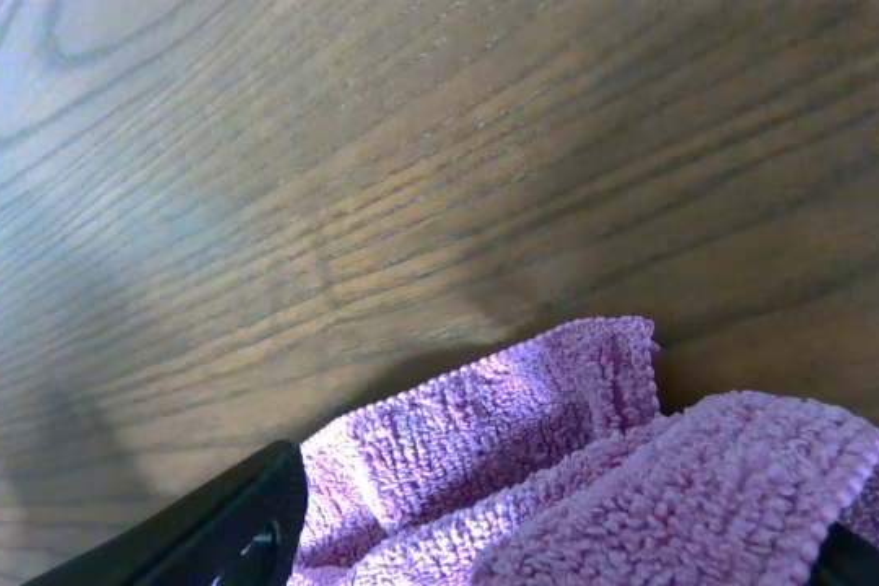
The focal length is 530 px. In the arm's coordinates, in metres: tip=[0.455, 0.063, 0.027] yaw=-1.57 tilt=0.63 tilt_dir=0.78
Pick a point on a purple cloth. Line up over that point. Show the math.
Purple cloth: at (515, 477)
Where the gripper would land: (549, 444)
Error right in the picture ≈ -0.008 m
Error up in the picture ≈ -0.009 m
Picture right, in the arm's axes = (cos(yaw), sin(yaw)) = (cos(-1.57), sin(-1.57)) = (0.001, -1.000)
Picture up, in the arm's axes = (-sin(yaw), cos(yaw)) = (1.000, 0.001)
Move = error right * picture right + error up * picture up = -0.008 * (0.001, -1.000) + (-0.009) * (1.000, 0.001) = (-0.009, 0.008) m
Goal = tip + move = (0.455, 0.063) + (-0.009, 0.008) = (0.446, 0.071) m
Length of the move = sqrt((-0.009)^2 + 0.008^2) = 0.012 m
Lined up already (within 0.02 m)? 0.012 < 0.02, so yes
